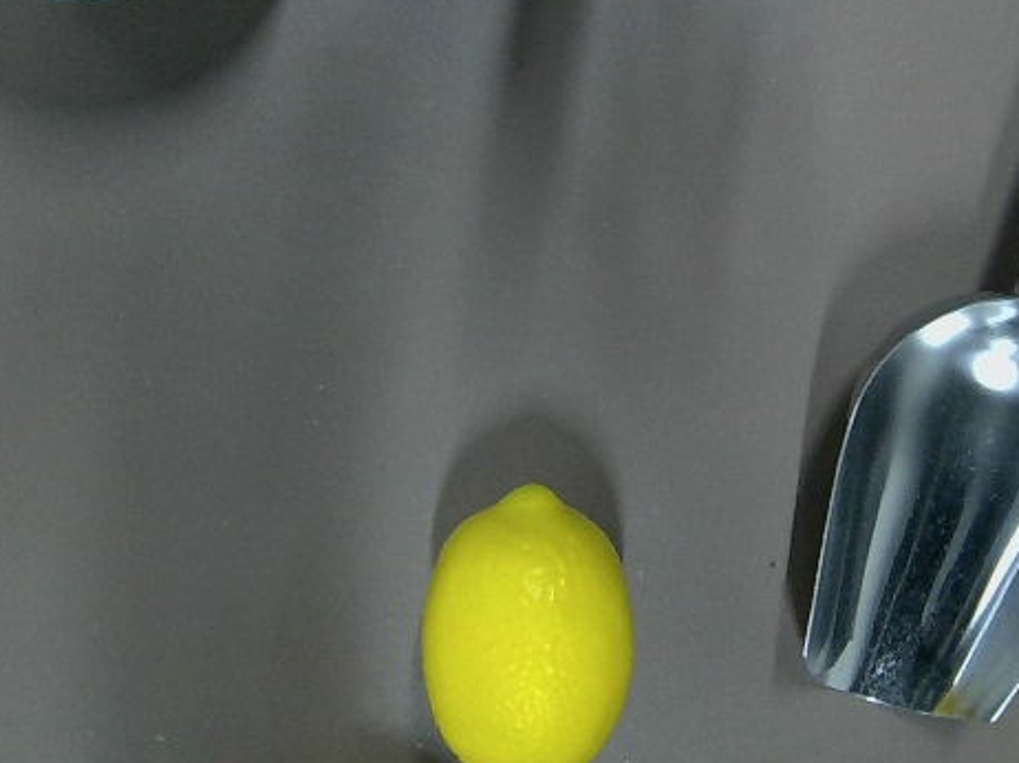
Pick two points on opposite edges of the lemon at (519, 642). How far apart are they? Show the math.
Real size ~ 6.2 cm
Edges: (422, 642), (634, 642)
Size in pixels = 634 - 422 = 212 px
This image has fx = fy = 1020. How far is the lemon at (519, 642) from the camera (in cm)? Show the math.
Distance = focal length * real size / size in pixels = 1020 * 6.2 / 212 = 29.8 cm
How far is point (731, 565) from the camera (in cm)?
35.2
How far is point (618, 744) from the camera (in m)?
0.348
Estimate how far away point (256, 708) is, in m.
0.340
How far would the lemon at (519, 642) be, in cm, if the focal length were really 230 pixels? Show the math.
Distance = focal length * real size / size in pixels = 230 * 6.2 / 212 = 6.7 cm
